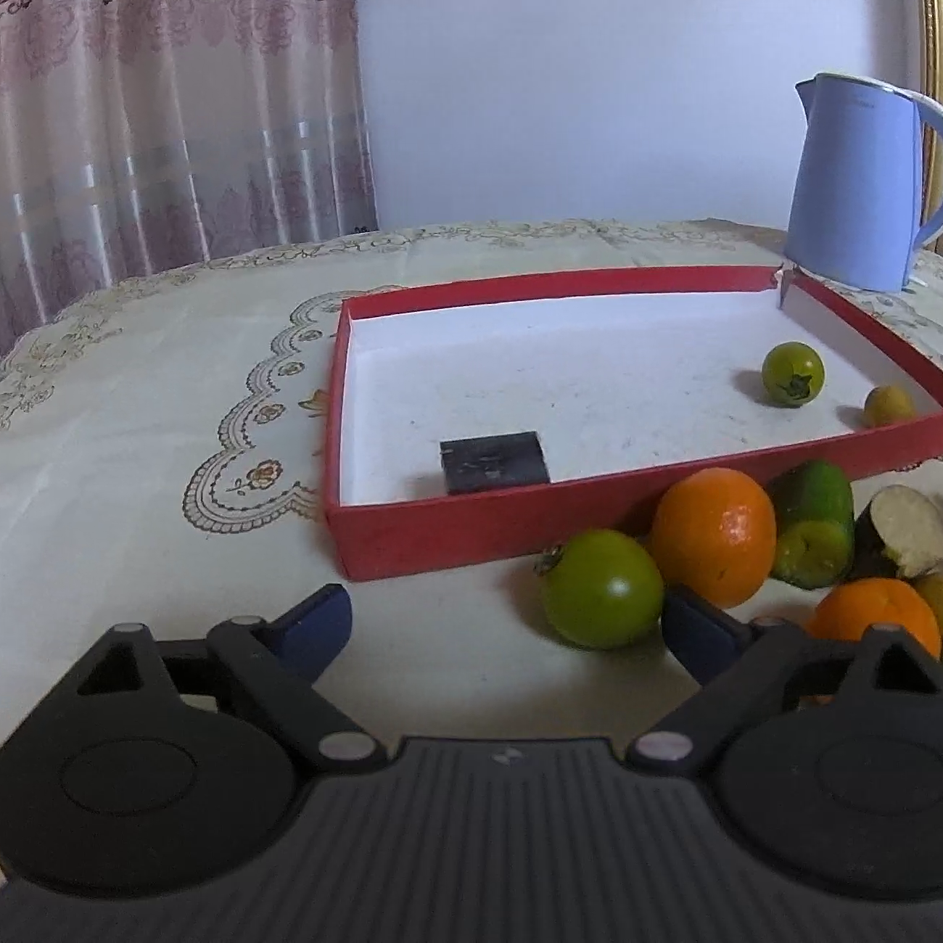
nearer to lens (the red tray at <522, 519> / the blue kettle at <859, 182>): red tray
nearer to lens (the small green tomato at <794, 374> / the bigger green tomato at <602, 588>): bigger green tomato
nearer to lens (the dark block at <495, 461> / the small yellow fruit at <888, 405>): dark block
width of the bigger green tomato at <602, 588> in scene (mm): 35
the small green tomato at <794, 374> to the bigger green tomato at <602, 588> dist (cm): 17
